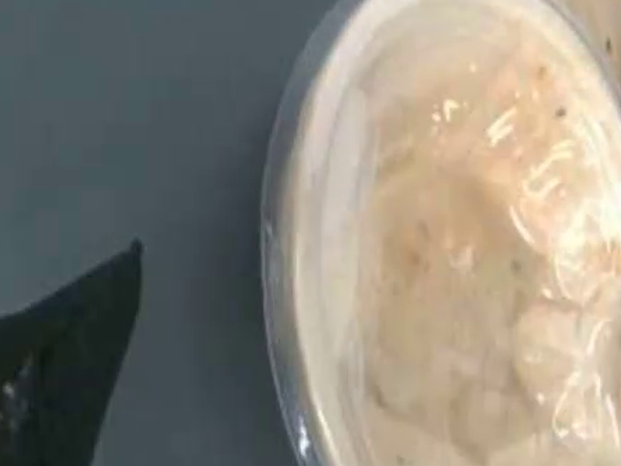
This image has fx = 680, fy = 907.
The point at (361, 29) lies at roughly 16.6 centimeters from the camera.
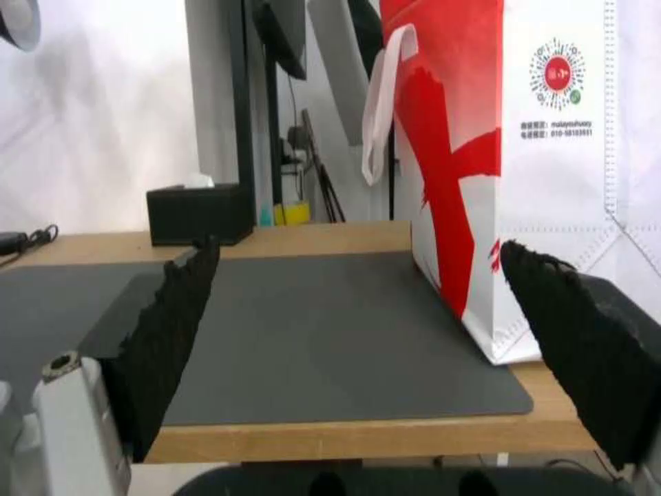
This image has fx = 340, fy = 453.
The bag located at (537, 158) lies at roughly 28.0 centimeters from the camera.
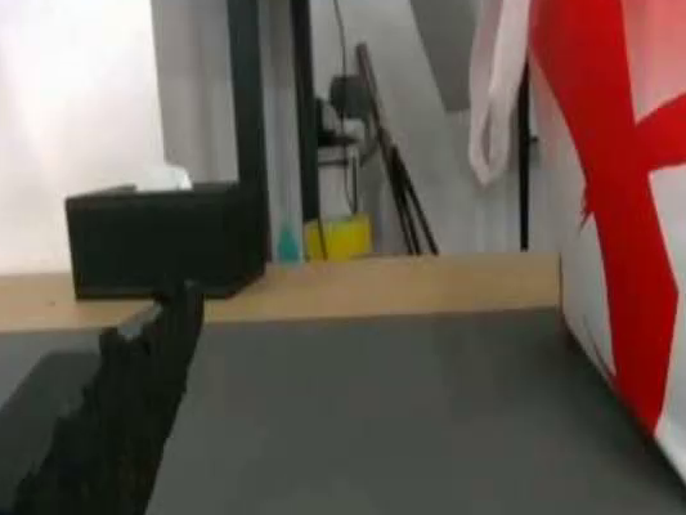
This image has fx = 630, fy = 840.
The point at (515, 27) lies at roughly 34.4 centimeters from the camera.
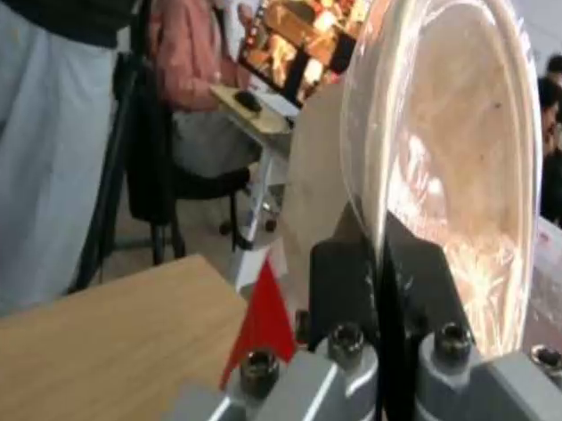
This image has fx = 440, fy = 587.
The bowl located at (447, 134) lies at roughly 19.9 centimeters from the camera.
